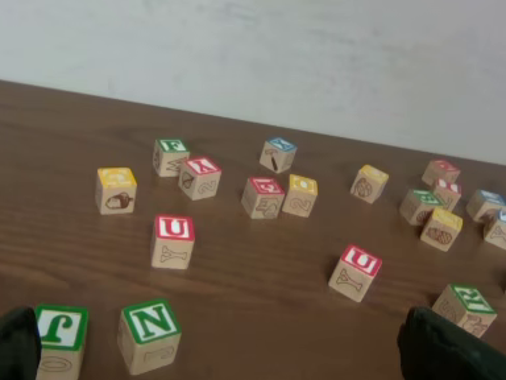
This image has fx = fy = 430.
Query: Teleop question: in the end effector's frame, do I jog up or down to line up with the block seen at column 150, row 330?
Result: down
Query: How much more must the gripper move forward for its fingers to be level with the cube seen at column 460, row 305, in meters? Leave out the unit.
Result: 0.190
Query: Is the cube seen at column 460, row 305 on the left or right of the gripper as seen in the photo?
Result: right
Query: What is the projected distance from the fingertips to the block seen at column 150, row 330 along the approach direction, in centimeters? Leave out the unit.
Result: 11.9
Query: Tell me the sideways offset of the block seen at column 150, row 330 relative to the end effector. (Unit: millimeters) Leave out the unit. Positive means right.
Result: -38
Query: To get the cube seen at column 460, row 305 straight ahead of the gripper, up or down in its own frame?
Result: down
